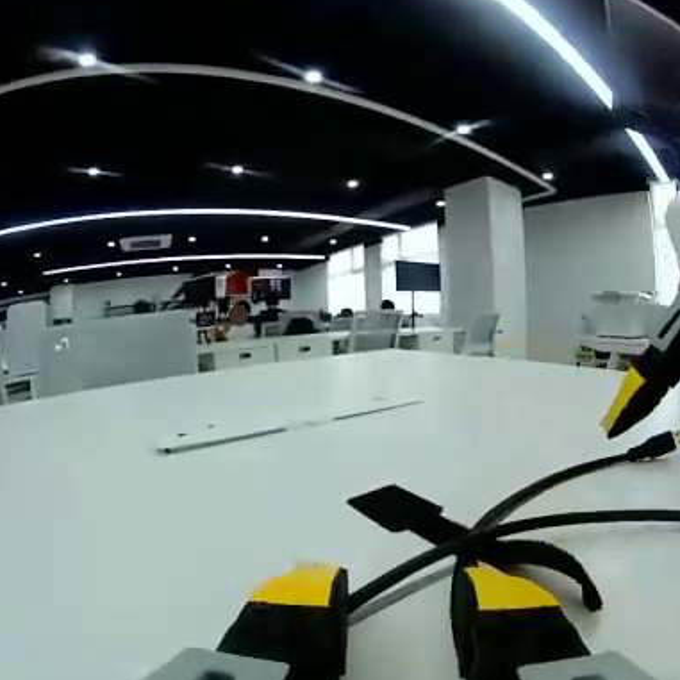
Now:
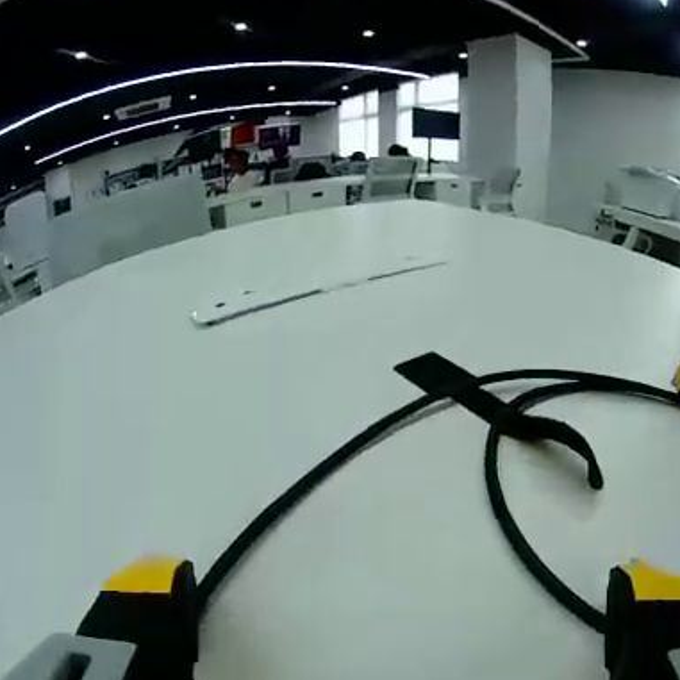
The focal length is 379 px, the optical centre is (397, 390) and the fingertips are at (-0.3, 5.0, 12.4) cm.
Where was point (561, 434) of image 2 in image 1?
[541, 556]
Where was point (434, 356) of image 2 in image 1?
[395, 488]
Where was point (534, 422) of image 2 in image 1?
[506, 545]
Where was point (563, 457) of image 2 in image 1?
[547, 582]
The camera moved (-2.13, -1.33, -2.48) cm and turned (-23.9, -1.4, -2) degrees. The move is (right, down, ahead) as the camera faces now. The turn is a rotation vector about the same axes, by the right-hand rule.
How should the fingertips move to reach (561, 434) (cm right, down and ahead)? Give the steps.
Match in image 1: (541, 556)
Lens distortion: too large to triangulate
Depth ≈ 16.9 cm
Right of the camera ≈ 7.9 cm
Down from the camera ≈ 2.1 cm
Offset = (right, down, depth) - fingertips = (7.9, 2.1, 16.9) - (-0.3, 5.0, 12.4) = (8.2, -2.9, 4.5) cm
Would closing now pinch that exact spot? no
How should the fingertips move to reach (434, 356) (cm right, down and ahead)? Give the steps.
Match in image 1: (395, 488)
Lens distortion: small
With the camera's turn undone = (395, 488) rotated by (23.9, 1.4, 2) degrees = (404, 327)
Parallax in x = 404 - 434 = -30 px
Pixels from centre = 404 - 397 = 7 px
Depth = (focal length × move right - pixels from centre × move ahead) / parallax = (379 × (-2.13) - 7 × (-2.48)) / (-30) = (-807.27 - (-17.36)) / (-30) = -789.91 / (-30) = 26.3 cm
Right of the camera = (x - centre x) × depth / focal length = (434 - 397) × 26.3 / 379 = 2.6 cm
Down from the camera = (y - centre y) × depth / focal length = (356 - 390) × 26.3 / 379 = -2.4 cm
Offset = (right, down, depth) - fingertips = (2.6, -2.4, 26.3) - (-0.3, 5.0, 12.4) = (2.9, -7.4, 13.9) cm
Would closing now pinch that exact spot? no
